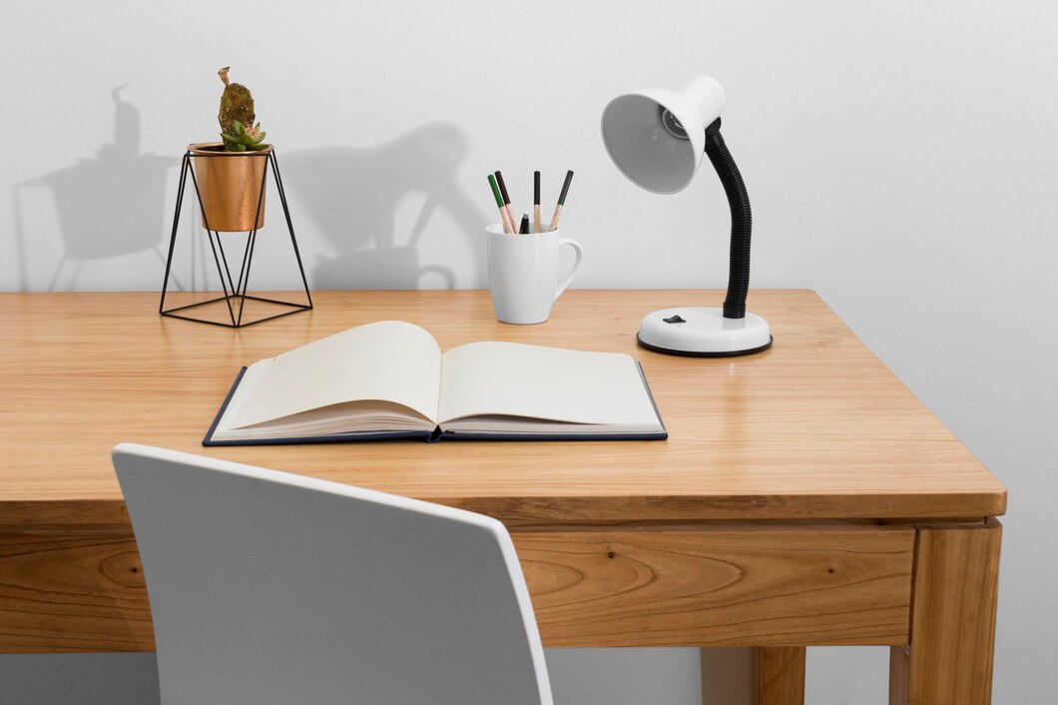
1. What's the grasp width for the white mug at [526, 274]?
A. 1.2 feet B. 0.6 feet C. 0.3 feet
C
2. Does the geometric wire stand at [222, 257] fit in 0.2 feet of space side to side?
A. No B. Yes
A
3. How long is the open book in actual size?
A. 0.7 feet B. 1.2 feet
B
